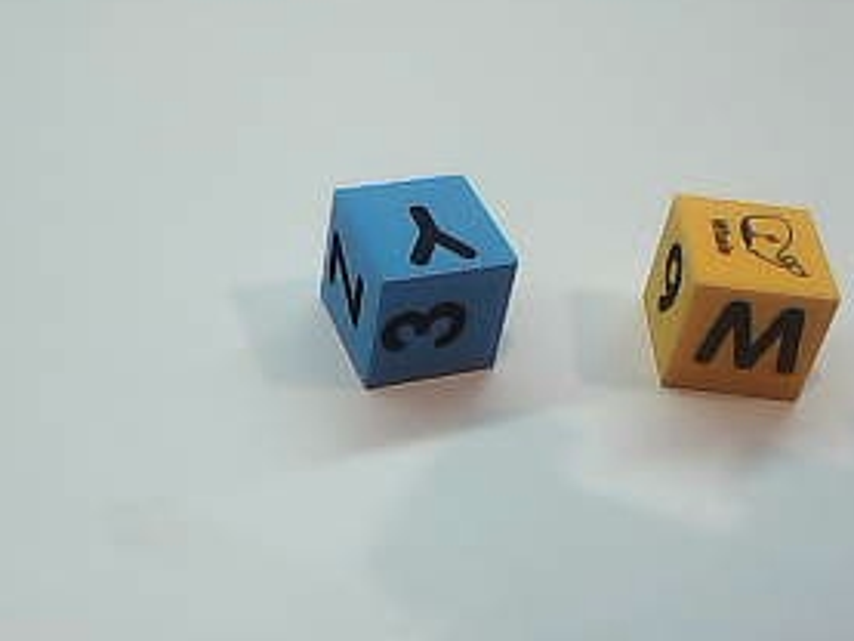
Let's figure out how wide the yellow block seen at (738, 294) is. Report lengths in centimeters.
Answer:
6.8 centimetres
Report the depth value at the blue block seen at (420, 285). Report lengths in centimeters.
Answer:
46.1 centimetres
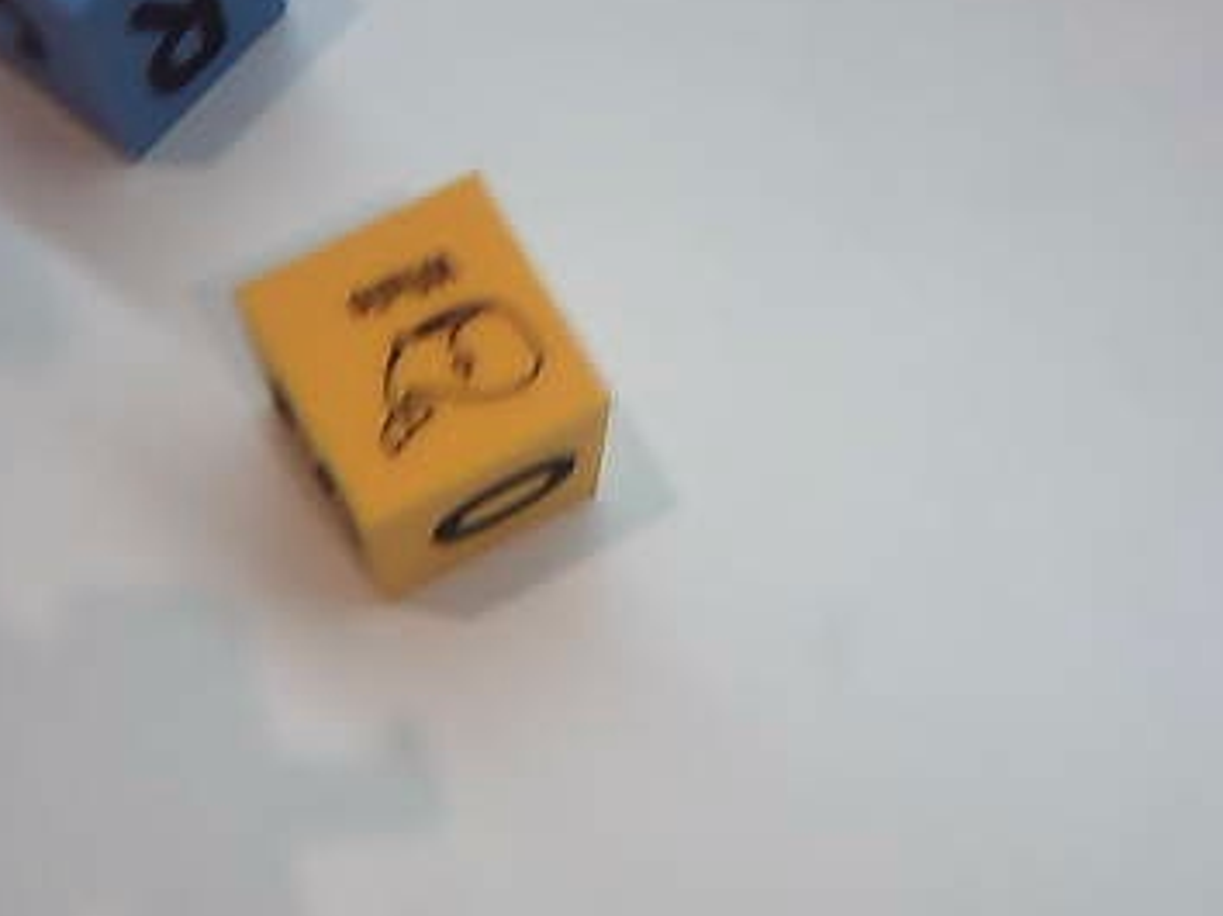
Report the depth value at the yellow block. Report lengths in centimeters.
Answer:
27.5 centimetres
